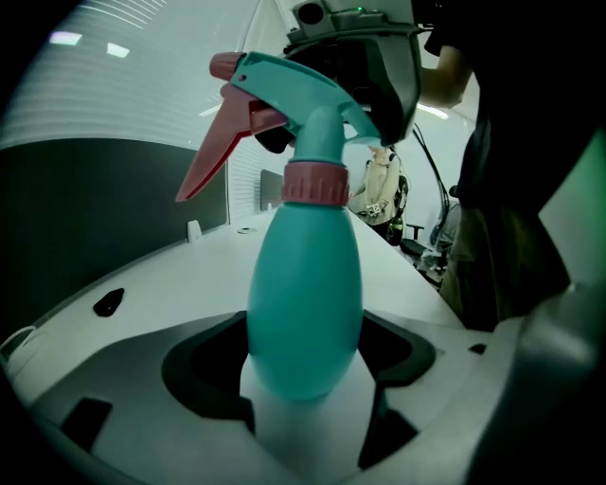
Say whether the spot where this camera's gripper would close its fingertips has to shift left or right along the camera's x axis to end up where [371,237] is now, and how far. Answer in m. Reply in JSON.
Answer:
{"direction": "right", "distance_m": 0.236}

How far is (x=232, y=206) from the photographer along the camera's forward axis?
1.763ft

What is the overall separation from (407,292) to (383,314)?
0.614 feet

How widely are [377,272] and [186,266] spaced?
1.215ft

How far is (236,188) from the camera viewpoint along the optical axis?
54.7 cm

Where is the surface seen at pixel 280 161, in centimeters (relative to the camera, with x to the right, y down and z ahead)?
(-17.9, -63.6, 102.4)

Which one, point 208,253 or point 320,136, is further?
point 208,253

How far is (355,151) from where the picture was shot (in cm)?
143.3

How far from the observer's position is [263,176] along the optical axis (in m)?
0.72

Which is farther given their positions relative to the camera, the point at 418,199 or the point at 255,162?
the point at 418,199

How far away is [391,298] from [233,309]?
22.0cm

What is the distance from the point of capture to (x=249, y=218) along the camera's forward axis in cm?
65.5

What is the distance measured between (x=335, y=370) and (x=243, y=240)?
383 millimetres

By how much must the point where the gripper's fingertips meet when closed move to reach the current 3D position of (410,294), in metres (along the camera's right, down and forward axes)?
(0.164, 0.030, 0.082)

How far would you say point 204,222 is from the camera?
37.8 centimetres

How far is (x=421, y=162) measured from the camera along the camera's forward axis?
1349 millimetres

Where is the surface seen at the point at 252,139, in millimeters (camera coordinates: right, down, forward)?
(-249, -500, 584)

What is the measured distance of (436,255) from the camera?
1103mm

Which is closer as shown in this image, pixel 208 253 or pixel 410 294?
pixel 410 294

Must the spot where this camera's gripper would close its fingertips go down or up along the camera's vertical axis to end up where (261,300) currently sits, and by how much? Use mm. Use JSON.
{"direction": "up", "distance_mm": 28}

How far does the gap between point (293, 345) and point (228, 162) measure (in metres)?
0.60

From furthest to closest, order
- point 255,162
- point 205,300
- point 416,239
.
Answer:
point 416,239 → point 255,162 → point 205,300

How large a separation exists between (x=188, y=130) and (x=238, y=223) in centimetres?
37.3

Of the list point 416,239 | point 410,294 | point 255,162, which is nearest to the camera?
point 410,294

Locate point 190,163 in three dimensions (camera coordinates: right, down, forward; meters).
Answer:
(-0.295, -0.207, 0.287)

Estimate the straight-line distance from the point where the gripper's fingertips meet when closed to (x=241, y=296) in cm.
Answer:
11.8

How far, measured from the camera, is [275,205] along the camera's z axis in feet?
3.15
